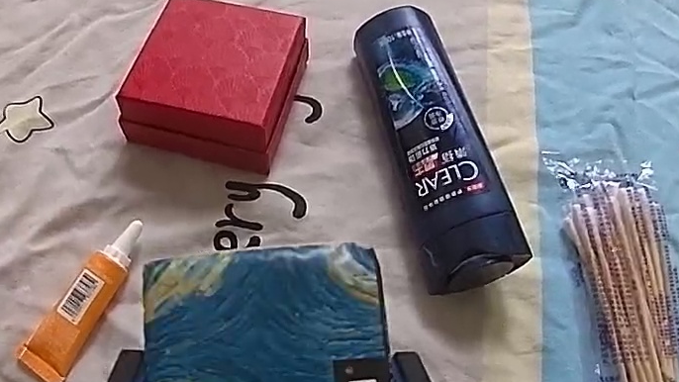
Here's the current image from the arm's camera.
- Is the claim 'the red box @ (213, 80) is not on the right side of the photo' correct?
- yes
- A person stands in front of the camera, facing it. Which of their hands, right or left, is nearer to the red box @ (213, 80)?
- right
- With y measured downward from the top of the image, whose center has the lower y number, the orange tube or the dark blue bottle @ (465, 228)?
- the dark blue bottle
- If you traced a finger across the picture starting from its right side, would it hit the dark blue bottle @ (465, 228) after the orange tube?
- no
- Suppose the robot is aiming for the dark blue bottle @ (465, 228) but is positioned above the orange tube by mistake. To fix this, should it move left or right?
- right
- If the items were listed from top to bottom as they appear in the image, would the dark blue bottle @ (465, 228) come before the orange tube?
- yes
